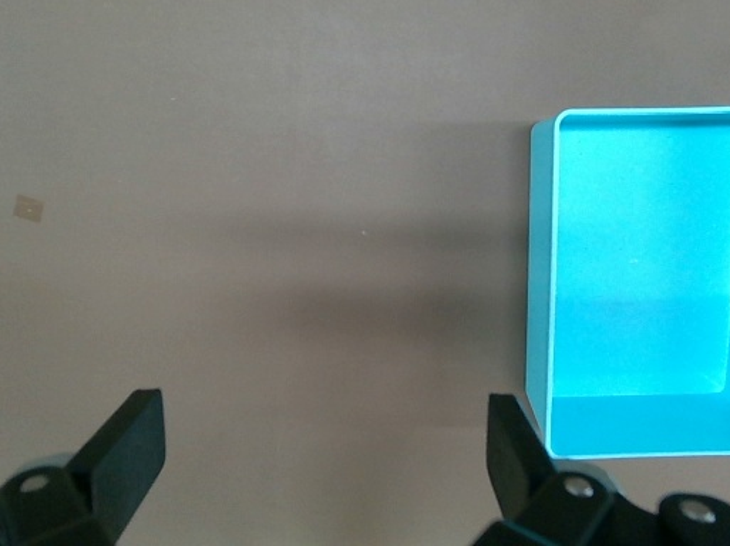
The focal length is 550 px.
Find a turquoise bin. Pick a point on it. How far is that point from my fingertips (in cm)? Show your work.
Where the fingertips would meet: at (331, 407), depth ≈ 16.4 cm
Turquoise bin: at (675, 215), depth ≈ 57.6 cm
Forward = object depth - fingertip depth = 57.6 - 16.4 = 41.2 cm
Right of the fingertips ≈ 33.4 cm
Down from the fingertips ≈ -5.1 cm
Distance = √(forward² + right² + down²) = √(41.2² + 33.4² + (-5.1)²) = 53.3 cm
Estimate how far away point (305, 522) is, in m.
0.62
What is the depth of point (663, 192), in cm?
57.2
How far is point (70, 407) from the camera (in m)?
0.61
